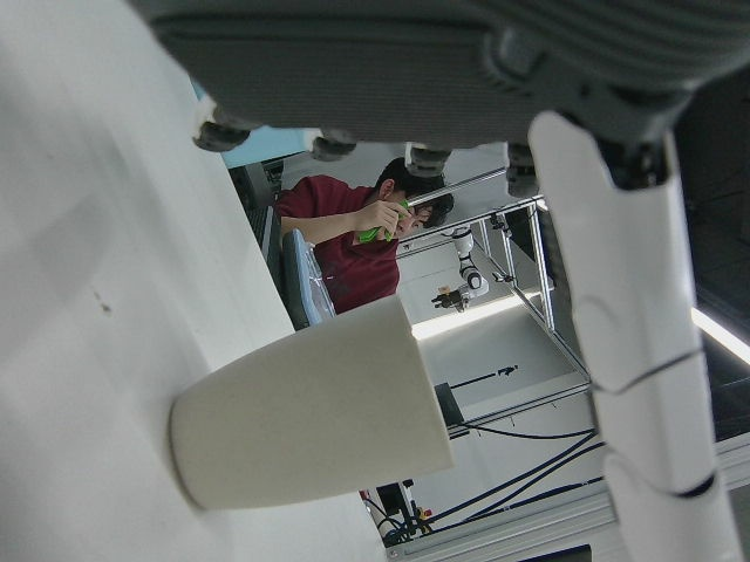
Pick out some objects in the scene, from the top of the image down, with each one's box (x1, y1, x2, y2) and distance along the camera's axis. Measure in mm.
- black keyboard: [246, 207, 282, 294], 759 mm
- white cup: [170, 296, 452, 508], 203 mm

